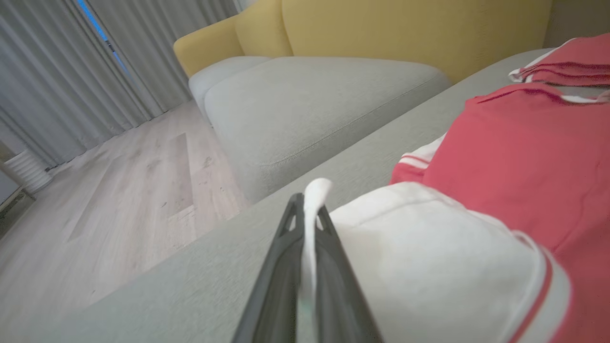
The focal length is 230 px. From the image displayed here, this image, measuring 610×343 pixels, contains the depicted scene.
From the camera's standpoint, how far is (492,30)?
1.681ft

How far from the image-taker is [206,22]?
9.270ft

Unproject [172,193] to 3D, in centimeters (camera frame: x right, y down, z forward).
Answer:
(-70.9, 6.0, 123.8)

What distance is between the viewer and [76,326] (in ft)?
0.813

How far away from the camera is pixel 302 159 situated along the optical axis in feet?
1.538

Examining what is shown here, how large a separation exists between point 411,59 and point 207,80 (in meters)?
1.310

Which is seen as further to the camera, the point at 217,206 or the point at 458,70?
the point at 217,206

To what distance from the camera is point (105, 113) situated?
108.60 inches

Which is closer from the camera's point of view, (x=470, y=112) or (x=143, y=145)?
(x=470, y=112)

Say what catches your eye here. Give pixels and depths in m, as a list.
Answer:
- grey pleated curtains (52,90): 2.453 m

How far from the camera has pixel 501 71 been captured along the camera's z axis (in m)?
0.404

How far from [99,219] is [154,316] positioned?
145.7 centimetres

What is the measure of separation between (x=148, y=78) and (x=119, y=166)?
5.032ft

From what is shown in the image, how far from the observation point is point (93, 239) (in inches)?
44.47

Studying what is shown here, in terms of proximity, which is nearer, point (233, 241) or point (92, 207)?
point (233, 241)

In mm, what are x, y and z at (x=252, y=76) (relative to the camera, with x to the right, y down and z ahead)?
(-226, -457, 1002)

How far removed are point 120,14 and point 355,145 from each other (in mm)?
3484

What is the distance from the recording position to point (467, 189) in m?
0.178
